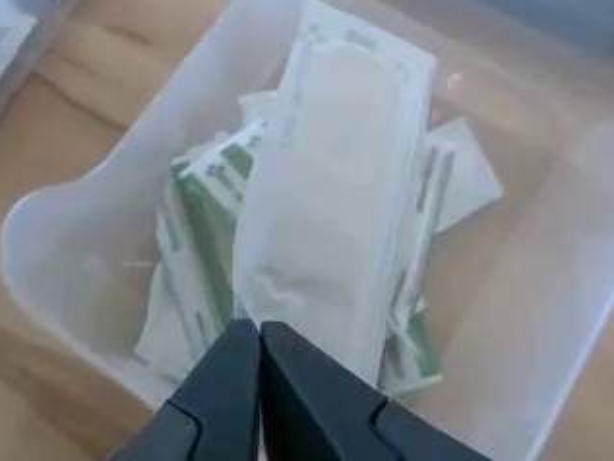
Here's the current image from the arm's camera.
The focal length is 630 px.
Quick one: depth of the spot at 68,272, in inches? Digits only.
8.7
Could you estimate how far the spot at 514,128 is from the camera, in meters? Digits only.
0.266
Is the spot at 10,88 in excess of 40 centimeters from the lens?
Nope
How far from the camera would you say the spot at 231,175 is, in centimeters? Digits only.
22.1
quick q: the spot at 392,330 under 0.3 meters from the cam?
Yep
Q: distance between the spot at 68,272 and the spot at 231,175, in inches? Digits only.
2.8
